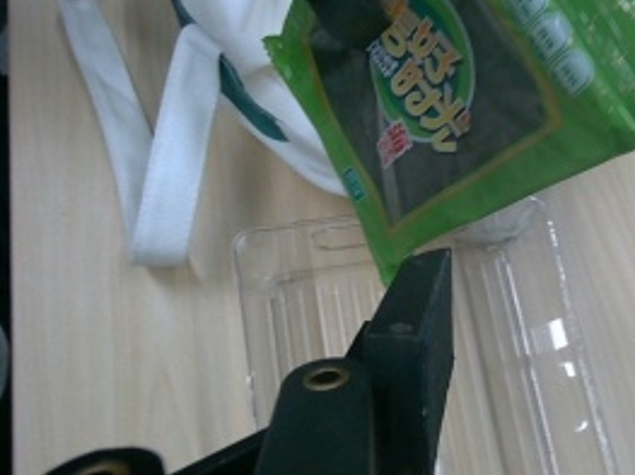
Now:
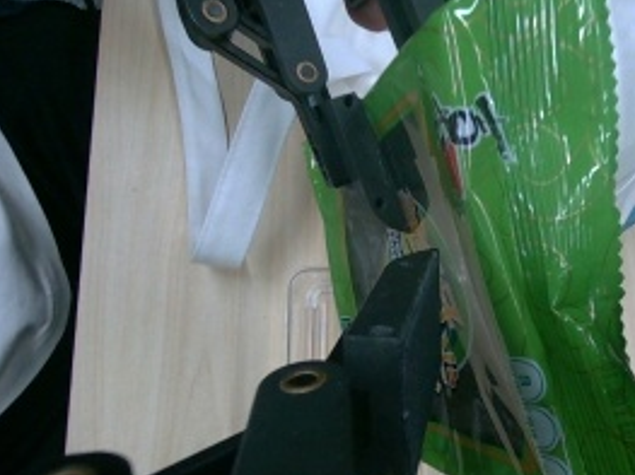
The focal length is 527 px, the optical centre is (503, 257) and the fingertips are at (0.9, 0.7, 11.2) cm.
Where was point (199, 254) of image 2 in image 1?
[138, 251]
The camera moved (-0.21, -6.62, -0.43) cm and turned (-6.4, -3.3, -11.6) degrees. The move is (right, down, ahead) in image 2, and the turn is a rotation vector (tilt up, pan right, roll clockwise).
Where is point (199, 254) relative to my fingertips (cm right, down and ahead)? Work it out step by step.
Same point in image 1: (138, 251)
Lens distortion: small
With the camera's turn undone = (138, 251) rotated by (6.4, 3.3, 11.6) degrees = (190, 125)
Disparity in y = 125 − 254 = -129 px
Pixels from centre = 125 − 257 = -132 px
Depth = (focal length × move down − pixels from centre × move ahead) ÷ disparity = (527 × (-6.62) − (-132) × (-0.43)) ÷ (-129) = (-3488.74 − 56.76) ÷ (-129) = -3545.5 ÷ (-129) = 27.5 cm
Right of the camera = (x − centre x) × depth ÷ focal length = (199 − 503) × 27.5 ÷ 527 = -15.9 cm
Down from the camera = (y − centre y) × depth ÷ focal length = (254 − 257) × 27.5 ÷ 527 = -0.2 cm
Offset = (right, down, depth) − fingertips = (-15.9, -0.2, 27.5) − (0.9, 0.7, 11.2) = (-16.8, -0.9, 16.3) cm
Between the fingers? no
